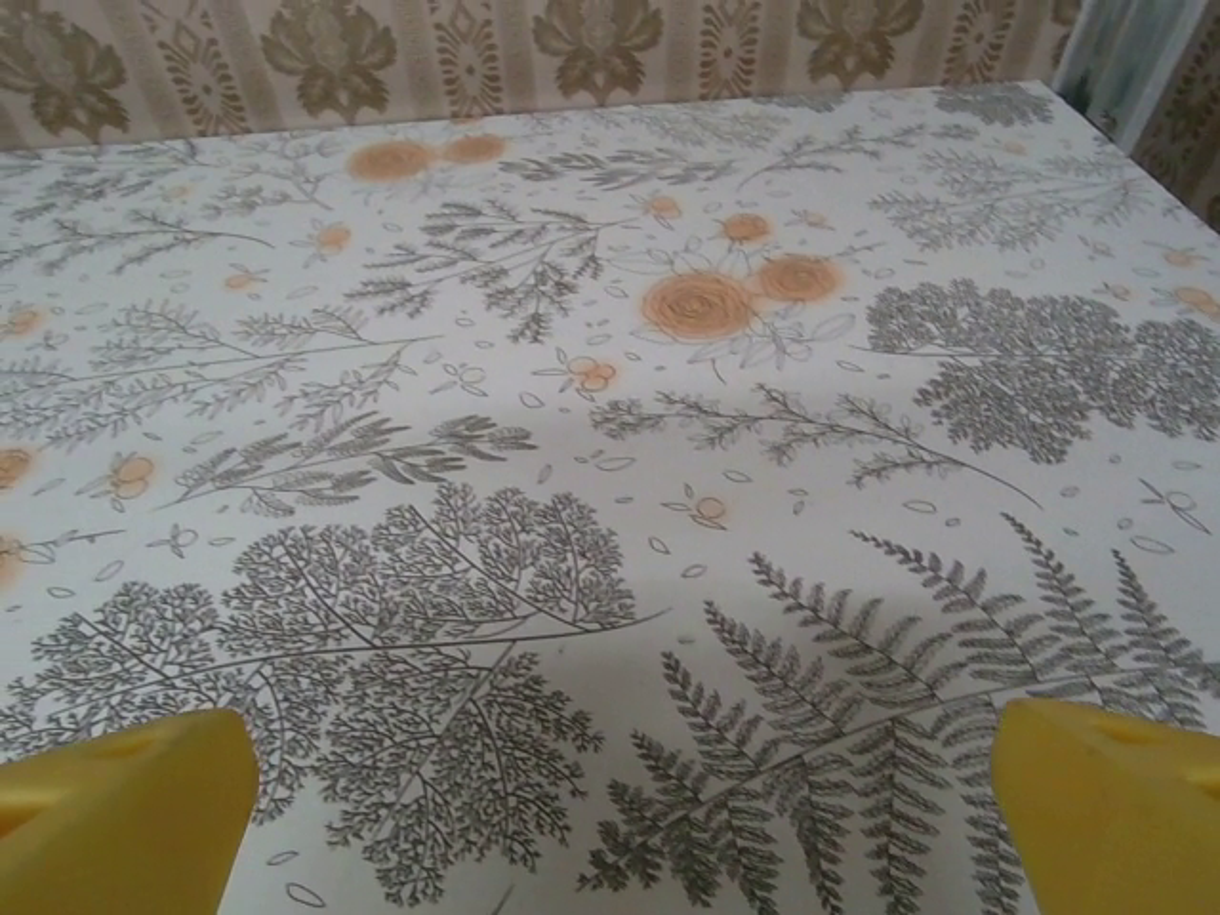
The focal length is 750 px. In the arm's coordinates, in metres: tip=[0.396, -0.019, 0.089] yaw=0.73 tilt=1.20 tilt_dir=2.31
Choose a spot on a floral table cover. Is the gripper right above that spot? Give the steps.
Floral table cover: at (620, 490)
Spot straight below the gripper: (636, 893)
Error right in the image ≈ -0.001 m
Error up in the image ≈ 0.103 m
Image right, in the arm's axes = (cos(yaw), sin(yaw)) = (cos(0.73), sin(0.73)) = (0.745, 0.667)
Image up, in the arm's axes = (-sin(yaw), cos(yaw)) = (-0.667, 0.745)
Move = error right · image right + error up · image up = -0.001 · (0.745, 0.667) + 0.103 · (-0.667, 0.745) = (-0.069, 0.076) m
Goal = tip + move = (0.396, -0.019) + (-0.069, 0.076) = (0.327, 0.057) m
Distance to move = √((-0.069)² + 0.076²) = 0.103 m
Lined up (within 0.02 m)? 0.103 ≥ 0.02, so no
